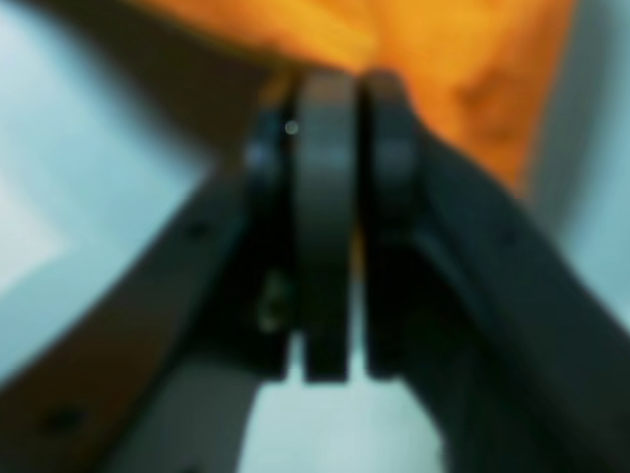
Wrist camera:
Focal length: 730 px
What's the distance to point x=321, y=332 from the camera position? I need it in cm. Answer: 9.8 cm
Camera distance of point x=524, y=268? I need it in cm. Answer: 7.7 cm
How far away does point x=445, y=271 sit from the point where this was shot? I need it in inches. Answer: 3.1 in
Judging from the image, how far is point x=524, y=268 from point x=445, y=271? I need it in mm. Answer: 8 mm
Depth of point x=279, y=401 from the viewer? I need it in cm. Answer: 17.7 cm
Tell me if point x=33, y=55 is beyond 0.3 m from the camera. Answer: no
